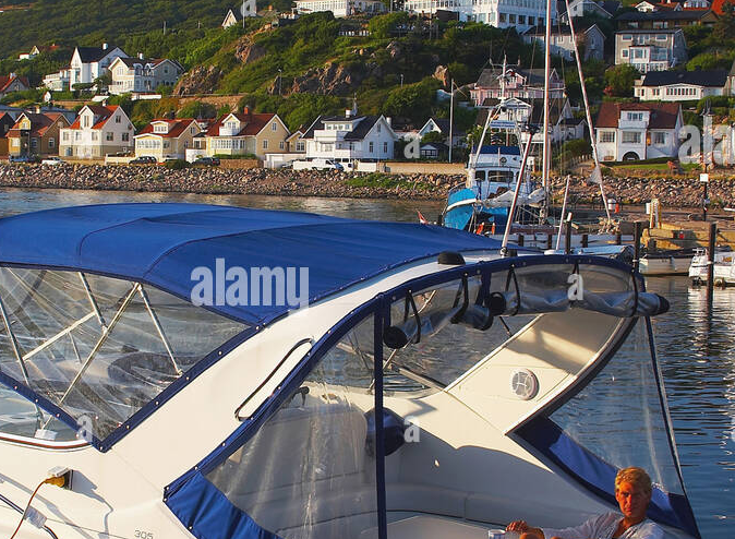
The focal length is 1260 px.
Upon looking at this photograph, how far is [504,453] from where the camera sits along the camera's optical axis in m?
8.76

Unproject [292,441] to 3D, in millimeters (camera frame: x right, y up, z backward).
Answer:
(-422, -975, -7101)

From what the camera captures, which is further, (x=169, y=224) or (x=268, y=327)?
(x=169, y=224)

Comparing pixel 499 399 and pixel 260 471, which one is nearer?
pixel 260 471

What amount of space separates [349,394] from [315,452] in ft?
1.25

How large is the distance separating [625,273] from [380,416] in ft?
7.49

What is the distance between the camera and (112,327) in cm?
810

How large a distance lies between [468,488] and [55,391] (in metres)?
2.96

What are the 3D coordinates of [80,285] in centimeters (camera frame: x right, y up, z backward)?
(-193, -10, -835)

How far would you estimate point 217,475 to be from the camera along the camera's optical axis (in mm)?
7097

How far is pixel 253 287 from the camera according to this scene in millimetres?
7568

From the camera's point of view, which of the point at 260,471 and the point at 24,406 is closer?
the point at 260,471

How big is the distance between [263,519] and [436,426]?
2384mm

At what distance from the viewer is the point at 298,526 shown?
6857mm

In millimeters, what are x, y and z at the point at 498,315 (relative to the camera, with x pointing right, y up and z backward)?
(754, -270, -7361)

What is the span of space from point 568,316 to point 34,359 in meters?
3.63

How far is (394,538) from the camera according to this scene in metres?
8.09

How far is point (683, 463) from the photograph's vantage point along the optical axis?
59.4 ft

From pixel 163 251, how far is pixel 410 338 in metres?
1.75

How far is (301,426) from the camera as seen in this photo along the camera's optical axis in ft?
23.3

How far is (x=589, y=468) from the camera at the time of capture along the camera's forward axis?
858cm
